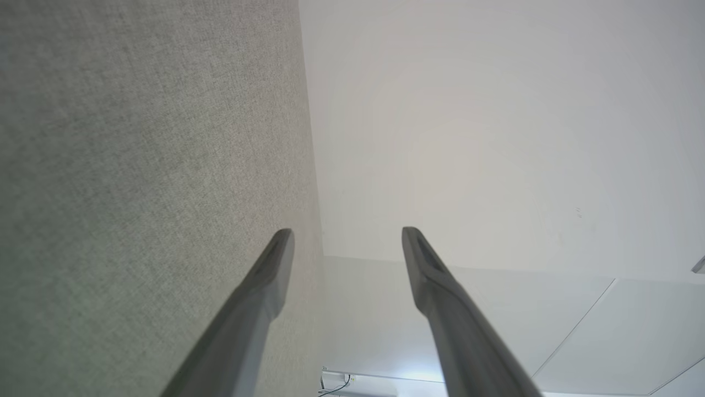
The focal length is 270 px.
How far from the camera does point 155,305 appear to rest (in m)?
0.133

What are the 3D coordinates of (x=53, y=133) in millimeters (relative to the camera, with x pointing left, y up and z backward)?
(102, 20, -86)

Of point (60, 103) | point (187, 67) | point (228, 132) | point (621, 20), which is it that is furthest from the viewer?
point (621, 20)

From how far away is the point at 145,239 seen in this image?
0.408 ft

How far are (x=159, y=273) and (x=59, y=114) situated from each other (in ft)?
0.270

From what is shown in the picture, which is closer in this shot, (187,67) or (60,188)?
(60,188)

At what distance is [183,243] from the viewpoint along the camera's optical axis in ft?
0.480

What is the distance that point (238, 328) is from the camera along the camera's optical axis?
64 millimetres

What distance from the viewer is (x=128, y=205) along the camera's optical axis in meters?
0.115

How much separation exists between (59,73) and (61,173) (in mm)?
35

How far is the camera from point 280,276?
83mm

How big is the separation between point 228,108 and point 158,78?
0.053m

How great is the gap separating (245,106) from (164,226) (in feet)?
0.335

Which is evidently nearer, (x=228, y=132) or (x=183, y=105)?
(x=183, y=105)

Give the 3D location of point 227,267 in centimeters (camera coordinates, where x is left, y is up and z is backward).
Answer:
(8.6, -5.3, -18.4)

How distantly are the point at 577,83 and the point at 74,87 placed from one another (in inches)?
24.09

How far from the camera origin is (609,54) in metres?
0.406

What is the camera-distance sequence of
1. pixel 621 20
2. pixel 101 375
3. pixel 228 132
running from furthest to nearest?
pixel 621 20, pixel 228 132, pixel 101 375

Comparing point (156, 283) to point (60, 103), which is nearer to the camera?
point (60, 103)

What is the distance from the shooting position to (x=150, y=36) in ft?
0.381

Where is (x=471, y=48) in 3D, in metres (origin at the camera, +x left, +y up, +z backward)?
(-0.203, 0.244, -0.456)

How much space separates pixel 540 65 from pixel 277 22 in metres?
0.438

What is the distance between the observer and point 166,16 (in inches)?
4.83
